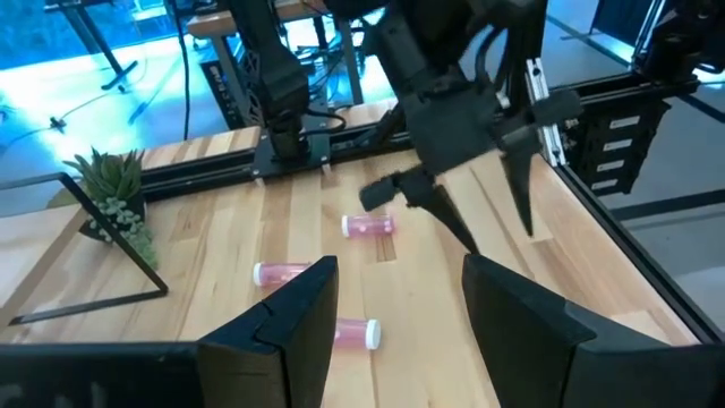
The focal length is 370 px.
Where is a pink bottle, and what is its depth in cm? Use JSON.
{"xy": [360, 226], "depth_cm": 45.3}
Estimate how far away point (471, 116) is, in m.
0.232
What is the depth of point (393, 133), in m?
0.572
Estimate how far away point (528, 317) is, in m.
0.070
